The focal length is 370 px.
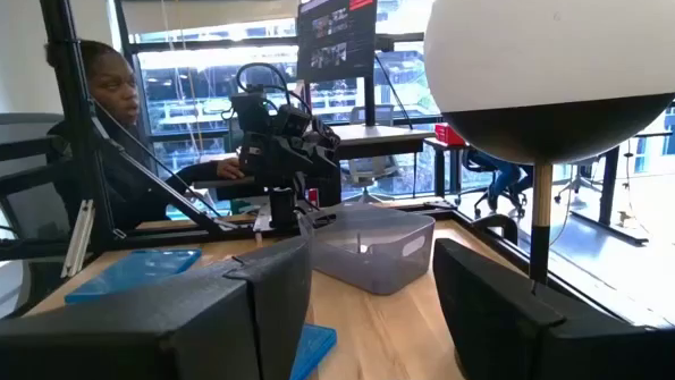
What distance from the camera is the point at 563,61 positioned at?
0.809ft

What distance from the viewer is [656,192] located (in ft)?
11.697

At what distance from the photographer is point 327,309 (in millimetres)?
476

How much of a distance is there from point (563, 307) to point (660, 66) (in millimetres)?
265

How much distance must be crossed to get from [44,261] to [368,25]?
102.7 centimetres

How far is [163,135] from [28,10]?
1249 millimetres

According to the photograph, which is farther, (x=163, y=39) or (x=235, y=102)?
(x=163, y=39)

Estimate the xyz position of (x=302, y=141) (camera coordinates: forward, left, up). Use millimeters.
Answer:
(644, 61, 85)

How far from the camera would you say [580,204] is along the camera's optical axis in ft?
11.120

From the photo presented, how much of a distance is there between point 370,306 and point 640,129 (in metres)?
0.339

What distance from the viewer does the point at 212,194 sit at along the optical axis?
1064 mm

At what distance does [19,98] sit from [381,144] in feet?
9.816

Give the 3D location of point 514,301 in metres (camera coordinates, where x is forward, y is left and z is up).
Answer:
(0.066, -0.032, -0.020)

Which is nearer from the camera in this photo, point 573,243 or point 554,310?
point 554,310

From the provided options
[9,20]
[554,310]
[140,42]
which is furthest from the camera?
[140,42]

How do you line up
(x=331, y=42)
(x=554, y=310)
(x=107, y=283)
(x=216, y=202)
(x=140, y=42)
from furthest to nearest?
(x=140, y=42) > (x=331, y=42) > (x=216, y=202) > (x=107, y=283) > (x=554, y=310)

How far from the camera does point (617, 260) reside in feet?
8.090

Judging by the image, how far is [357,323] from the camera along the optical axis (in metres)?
0.440

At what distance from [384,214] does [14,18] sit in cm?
335.4

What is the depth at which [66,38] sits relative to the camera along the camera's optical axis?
2.097ft

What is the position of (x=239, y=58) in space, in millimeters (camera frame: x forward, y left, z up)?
(3316, 879, 1186)

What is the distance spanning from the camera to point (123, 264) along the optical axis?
64.5 cm

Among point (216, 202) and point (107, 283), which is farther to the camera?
point (216, 202)
